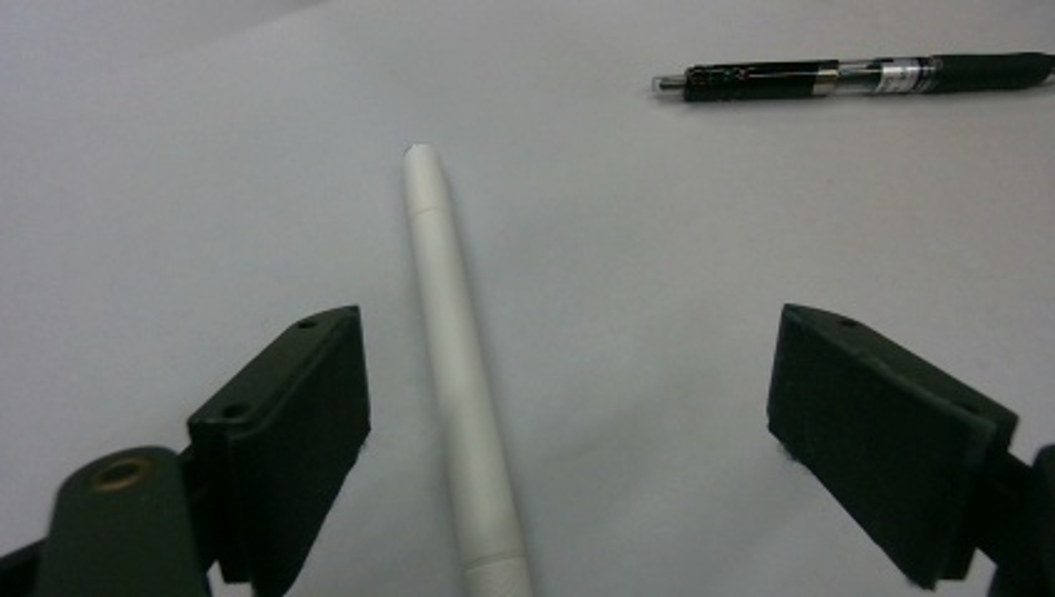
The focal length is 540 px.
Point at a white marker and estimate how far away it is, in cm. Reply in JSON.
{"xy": [478, 478], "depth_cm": 12.0}
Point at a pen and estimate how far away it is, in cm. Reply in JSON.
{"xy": [951, 73], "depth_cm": 18.4}
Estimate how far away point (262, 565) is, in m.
0.066
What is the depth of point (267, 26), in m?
0.216
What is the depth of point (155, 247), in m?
0.158
